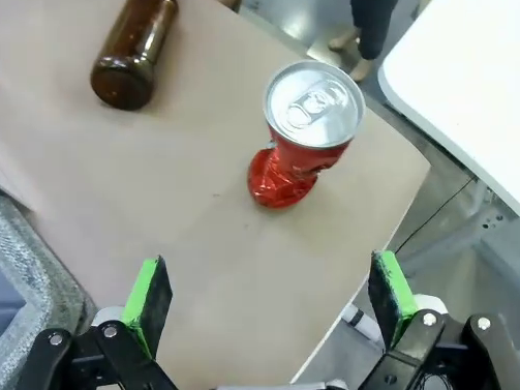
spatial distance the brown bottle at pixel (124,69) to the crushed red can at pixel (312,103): 6 inches
